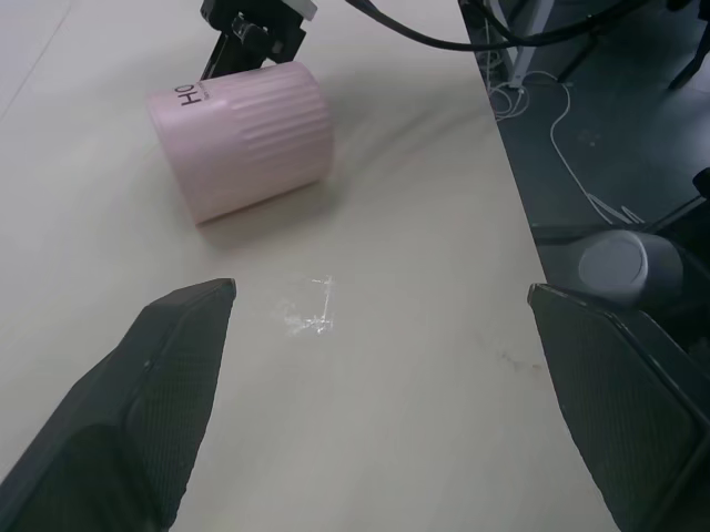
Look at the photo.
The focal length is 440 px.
camera to the point at (194, 171) distance pls
Answer in m. Leave out the unit.
Answer:
0.243
Find the depth of the point at (158, 402). Answer in m. Leave out the unit.
Answer:
0.064
Give me the direct distance from the point at (572, 386) to the point at (194, 171). Answer in m. Leave out the unit.
Answer:
0.221
Estimate how far from the lens the point at (572, 386) is. Answer in m. Leave out the unit.
Answer:
0.081
what depth is the point at (661, 289) at
Answer in m. Leave out the unit.
Answer:
0.421
Depth to the point at (631, 255), please. Answer in m. Leave out the unit.
Answer:
0.450
